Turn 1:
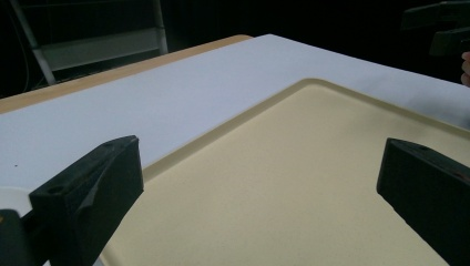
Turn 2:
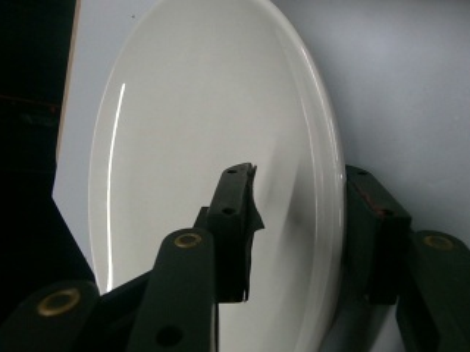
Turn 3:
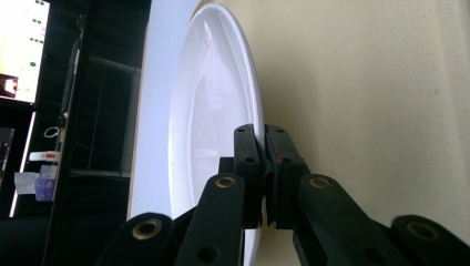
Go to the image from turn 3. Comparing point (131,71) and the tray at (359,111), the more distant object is point (131,71).
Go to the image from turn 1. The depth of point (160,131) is 298mm.
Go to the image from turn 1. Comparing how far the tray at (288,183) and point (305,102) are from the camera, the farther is point (305,102).
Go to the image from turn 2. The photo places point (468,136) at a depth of 76mm.
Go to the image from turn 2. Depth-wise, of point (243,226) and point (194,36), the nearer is point (243,226).
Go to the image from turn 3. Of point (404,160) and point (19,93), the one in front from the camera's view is point (404,160).
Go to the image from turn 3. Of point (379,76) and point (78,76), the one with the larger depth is point (78,76).
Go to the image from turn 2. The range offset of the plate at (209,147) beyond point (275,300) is 26mm.
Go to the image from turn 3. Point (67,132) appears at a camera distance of 1140mm.
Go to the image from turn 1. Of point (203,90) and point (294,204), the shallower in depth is point (294,204).
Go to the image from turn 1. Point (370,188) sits 235mm from the camera.
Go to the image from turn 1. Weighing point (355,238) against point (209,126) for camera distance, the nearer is point (355,238).
